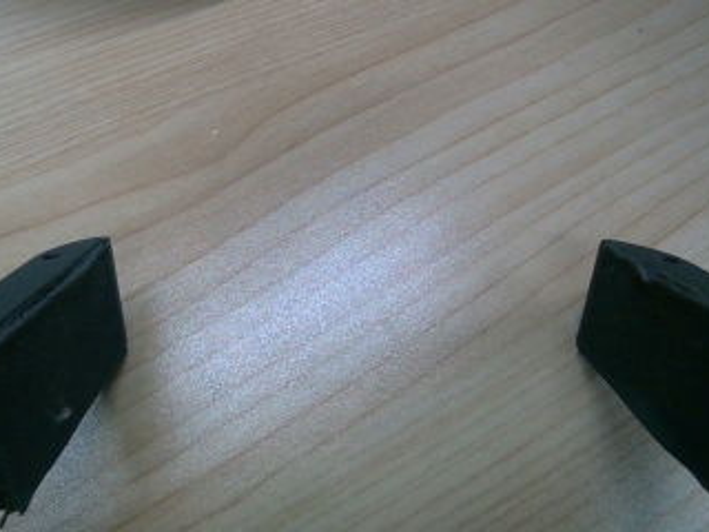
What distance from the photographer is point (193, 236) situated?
104 mm

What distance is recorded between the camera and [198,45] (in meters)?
0.126

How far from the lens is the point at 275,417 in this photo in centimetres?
9.1

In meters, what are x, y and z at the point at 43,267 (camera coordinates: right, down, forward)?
(-0.048, 0.000, 0.070)

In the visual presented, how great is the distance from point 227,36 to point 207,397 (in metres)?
0.095

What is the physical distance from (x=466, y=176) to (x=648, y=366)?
57 millimetres

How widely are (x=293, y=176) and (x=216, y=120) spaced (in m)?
0.025

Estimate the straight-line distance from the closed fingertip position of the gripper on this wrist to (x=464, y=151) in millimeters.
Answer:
43

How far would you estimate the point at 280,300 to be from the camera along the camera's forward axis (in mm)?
100

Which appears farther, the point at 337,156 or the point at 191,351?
the point at 337,156

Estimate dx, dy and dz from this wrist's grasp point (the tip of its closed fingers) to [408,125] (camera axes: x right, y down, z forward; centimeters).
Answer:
(1.2, -4.2, 0.7)

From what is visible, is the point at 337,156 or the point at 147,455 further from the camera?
the point at 337,156

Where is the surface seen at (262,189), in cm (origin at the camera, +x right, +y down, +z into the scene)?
(-2.1, -1.8, 11.0)

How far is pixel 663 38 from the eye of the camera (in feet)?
0.457

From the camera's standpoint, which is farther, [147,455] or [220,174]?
[220,174]

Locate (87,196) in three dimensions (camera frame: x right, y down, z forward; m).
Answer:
(-0.061, -0.016, 0.106)

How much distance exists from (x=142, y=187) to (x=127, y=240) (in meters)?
0.014

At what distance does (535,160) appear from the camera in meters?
0.119

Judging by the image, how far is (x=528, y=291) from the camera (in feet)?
0.347

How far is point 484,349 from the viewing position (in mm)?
100

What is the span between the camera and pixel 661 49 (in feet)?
0.451

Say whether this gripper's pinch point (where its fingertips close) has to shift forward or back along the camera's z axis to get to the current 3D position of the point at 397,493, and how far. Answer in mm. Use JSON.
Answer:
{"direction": "back", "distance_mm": 26}

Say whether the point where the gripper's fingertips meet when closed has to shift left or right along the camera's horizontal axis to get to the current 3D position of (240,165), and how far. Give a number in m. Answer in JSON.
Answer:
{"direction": "left", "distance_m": 0.029}

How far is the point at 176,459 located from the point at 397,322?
50 millimetres
